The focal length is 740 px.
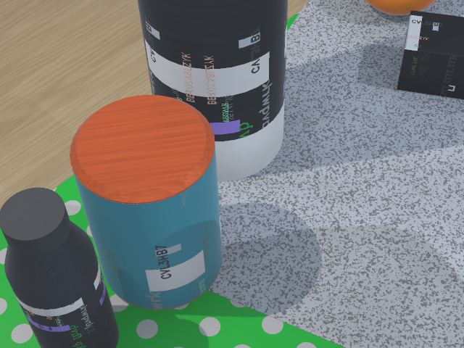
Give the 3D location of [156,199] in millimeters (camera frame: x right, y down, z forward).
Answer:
(-36, 12, 356)

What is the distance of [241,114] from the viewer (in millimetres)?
454

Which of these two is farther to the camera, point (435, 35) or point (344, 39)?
point (344, 39)

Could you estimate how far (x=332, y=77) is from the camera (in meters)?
0.56

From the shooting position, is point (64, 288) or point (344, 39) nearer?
point (64, 288)

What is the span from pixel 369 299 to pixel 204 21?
18.7cm

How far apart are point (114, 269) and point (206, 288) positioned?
5.9 cm

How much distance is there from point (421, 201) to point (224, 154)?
0.433 feet

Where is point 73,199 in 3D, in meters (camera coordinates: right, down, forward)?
(-0.105, 0.017, 0.494)

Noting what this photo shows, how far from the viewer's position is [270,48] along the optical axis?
16.92 inches

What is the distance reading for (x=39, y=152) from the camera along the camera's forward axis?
5.884ft

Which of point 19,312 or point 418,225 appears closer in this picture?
point 19,312

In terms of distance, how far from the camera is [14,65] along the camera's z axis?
2000 millimetres

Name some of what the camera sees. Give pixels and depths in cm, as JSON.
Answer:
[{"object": "can", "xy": [151, 199], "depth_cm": 35.5}]

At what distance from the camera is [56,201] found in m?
0.34

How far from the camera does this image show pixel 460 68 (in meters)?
0.52

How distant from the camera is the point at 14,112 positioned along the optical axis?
6.186 feet

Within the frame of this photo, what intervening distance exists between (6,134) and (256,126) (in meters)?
1.48
